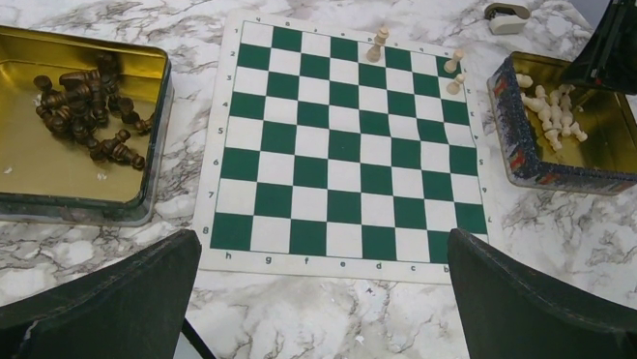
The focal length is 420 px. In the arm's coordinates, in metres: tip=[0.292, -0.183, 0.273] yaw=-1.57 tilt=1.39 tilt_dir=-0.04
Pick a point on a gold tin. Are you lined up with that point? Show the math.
Gold tin: at (9, 173)
Where the gripper would land if lowered straight down: (265, 347)
Gap right in the picture ≈ -0.242 m
Gap up in the picture ≈ 0.139 m
Picture right, in the arm's axes = (cos(yaw), sin(yaw)) = (cos(-1.57), sin(-1.57)) = (0.001, -1.000)
Picture up, in the arm's axes = (-sin(yaw), cos(yaw)) = (1.000, 0.001)
Move = gap right · picture right + gap up · picture up = -0.242 · (0.001, -1.000) + 0.139 · (1.000, 0.001) = (0.139, 0.242) m
Goal = tip + move = (0.292, -0.183) + (0.139, 0.242) = (0.431, 0.059) m
Length of the move = √(0.139² + 0.242²) = 0.279 m
Lined up (within 0.02 m)? 0.279 ≥ 0.02, so no
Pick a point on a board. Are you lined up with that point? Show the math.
Board: at (345, 165)
Where the gripper would land if lowered straight down: (265, 347)
Gap right in the picture ≈ 0.072 m
Gap up in the picture ≈ 0.191 m
Picture right, in the arm's axes = (cos(yaw), sin(yaw)) = (cos(-1.57), sin(-1.57)) = (0.001, -1.000)
Picture up, in the arm's axes = (-sin(yaw), cos(yaw)) = (1.000, 0.001)
Move = gap right · picture right + gap up · picture up = 0.072 · (0.001, -1.000) + 0.191 · (1.000, 0.001) = (0.191, -0.072) m
Goal = tip + move = (0.292, -0.183) + (0.191, -0.072) = (0.483, -0.255) m
Length of the move = √(0.191² + (-0.072)²) = 0.204 m
Lined up (within 0.02 m)? 0.204 ≥ 0.02, so no
